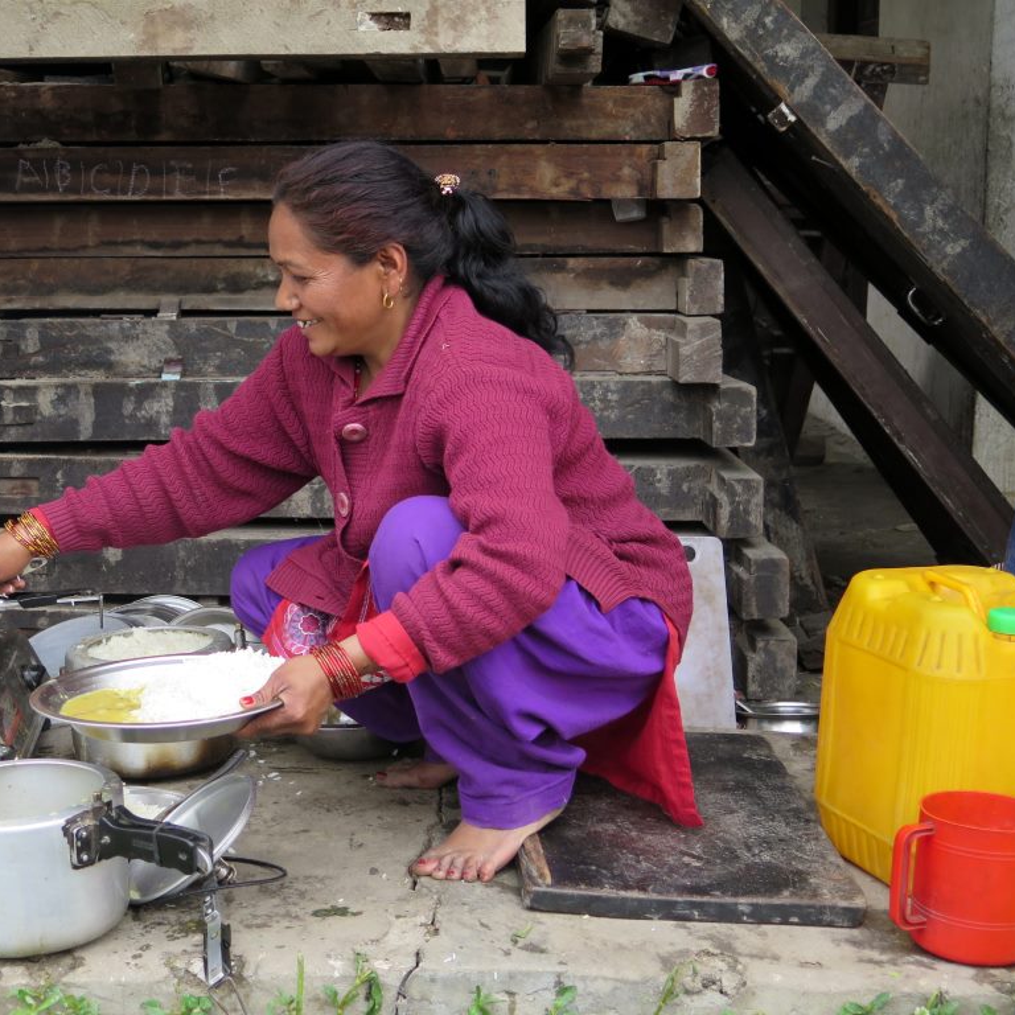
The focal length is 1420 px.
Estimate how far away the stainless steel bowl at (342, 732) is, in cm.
335.2
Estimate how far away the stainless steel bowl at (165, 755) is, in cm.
316.6
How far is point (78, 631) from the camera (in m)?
3.771
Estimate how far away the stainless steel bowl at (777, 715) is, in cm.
390.4
